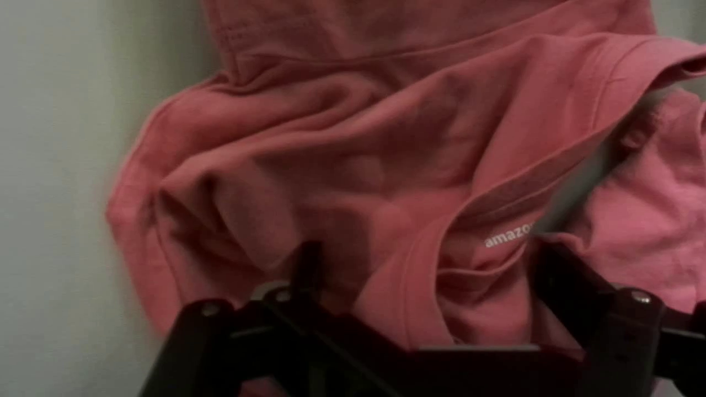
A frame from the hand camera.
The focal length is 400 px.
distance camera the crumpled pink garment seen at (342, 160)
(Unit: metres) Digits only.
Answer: 0.136
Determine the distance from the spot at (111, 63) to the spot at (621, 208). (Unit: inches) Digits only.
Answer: 7.2
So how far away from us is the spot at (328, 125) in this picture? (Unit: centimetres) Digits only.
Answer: 13.5
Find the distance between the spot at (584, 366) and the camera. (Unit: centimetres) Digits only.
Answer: 7.9
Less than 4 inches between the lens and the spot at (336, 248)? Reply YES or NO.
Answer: NO
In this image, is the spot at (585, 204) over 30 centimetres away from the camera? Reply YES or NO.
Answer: NO
